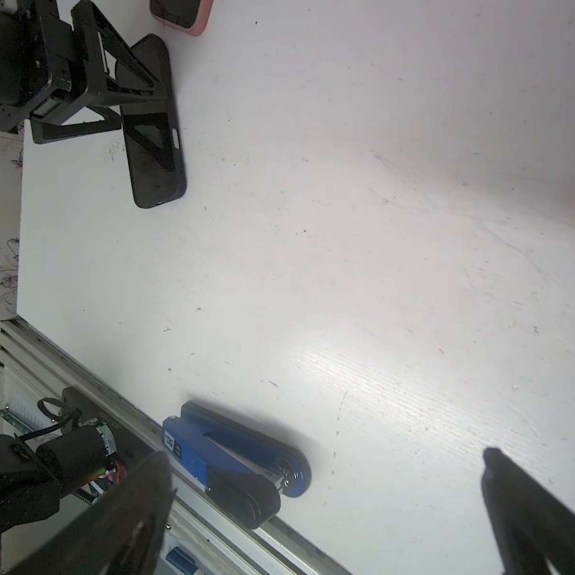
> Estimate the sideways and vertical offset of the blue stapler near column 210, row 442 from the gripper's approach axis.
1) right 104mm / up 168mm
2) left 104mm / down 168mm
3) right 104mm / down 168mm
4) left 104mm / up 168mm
2) left 104mm / down 168mm
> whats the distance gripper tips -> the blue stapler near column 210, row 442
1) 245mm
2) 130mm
1) 245mm
